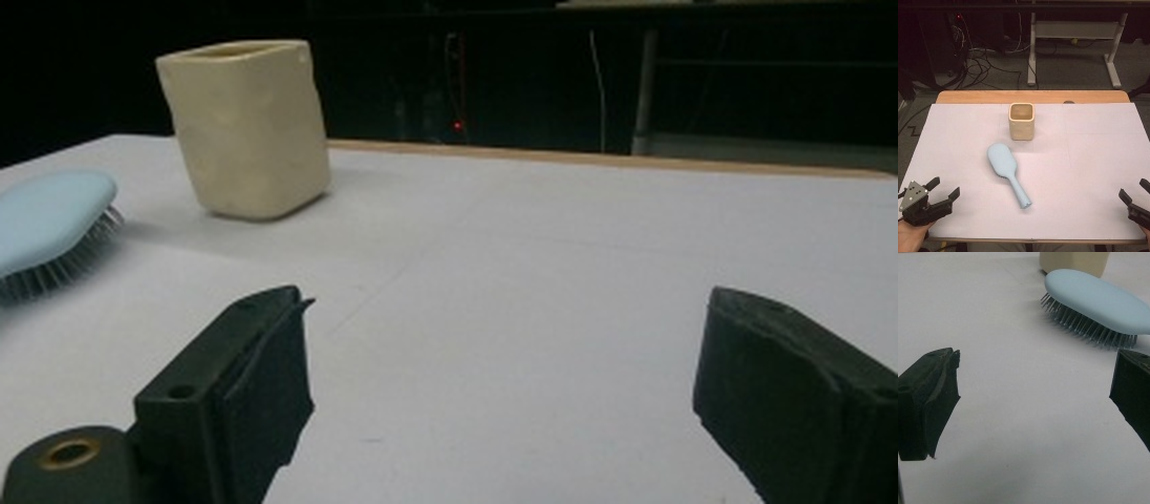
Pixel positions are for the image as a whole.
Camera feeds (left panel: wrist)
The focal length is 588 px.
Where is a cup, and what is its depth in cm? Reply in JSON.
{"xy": [246, 125], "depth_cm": 36.7}
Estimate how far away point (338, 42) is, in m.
1.736
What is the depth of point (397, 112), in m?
1.869
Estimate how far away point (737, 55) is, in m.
1.464
